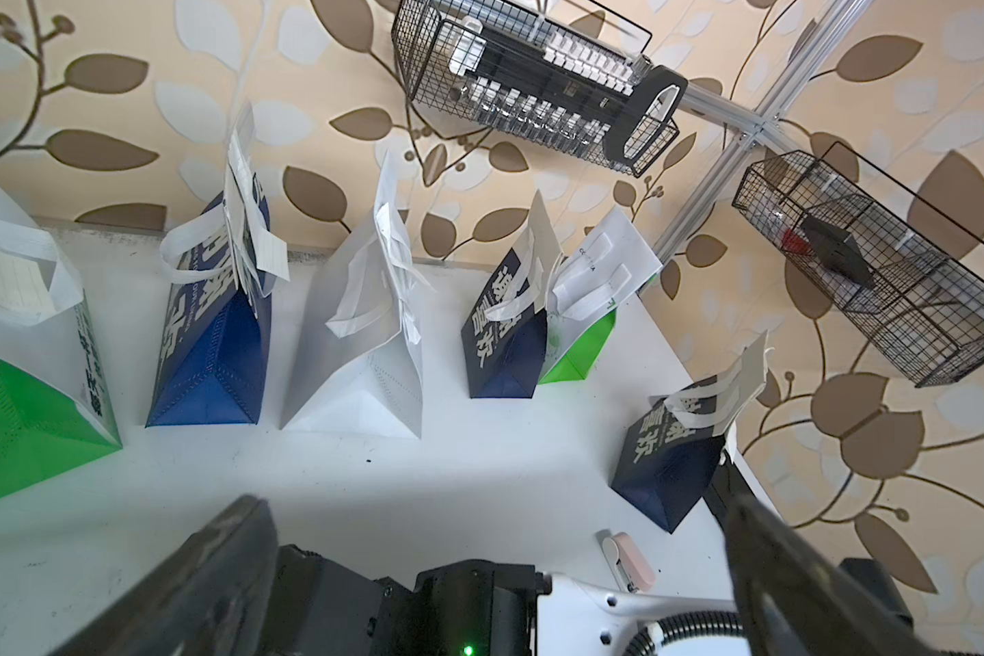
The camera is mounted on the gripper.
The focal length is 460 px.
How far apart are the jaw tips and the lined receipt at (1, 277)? 44.5 centimetres
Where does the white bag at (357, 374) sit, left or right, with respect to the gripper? left
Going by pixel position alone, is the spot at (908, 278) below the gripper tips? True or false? false
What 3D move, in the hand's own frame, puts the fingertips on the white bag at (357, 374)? left 15.4 centimetres, then down 24.2 centimetres, then forward 33.2 centimetres
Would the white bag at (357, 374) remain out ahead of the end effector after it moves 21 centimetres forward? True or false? true
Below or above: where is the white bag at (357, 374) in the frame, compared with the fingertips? above
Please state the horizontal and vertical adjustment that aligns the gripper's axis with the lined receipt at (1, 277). left 36.9 centimetres, then down 7.5 centimetres
